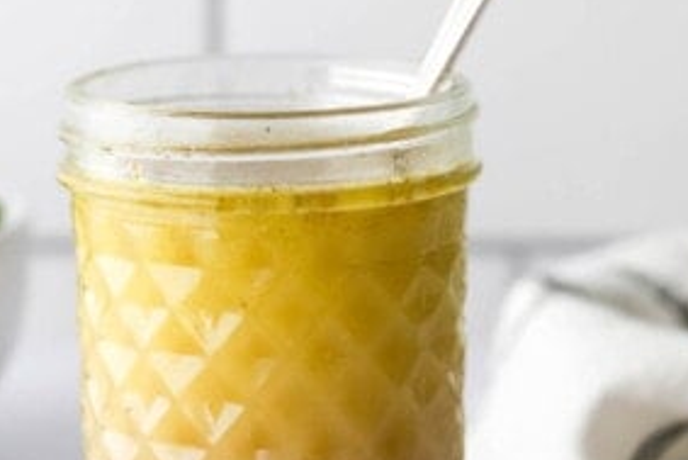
Relative to the camera, the glass mason jar at column 271, row 363 sits at a depth of 648mm.
Along the camera's viewing axis, the jar rim at column 251, row 103 is 696mm out.
Measured point to point, the jar rim at column 251, row 103 and the glass mason jar at column 271, row 363 are 65mm apart.
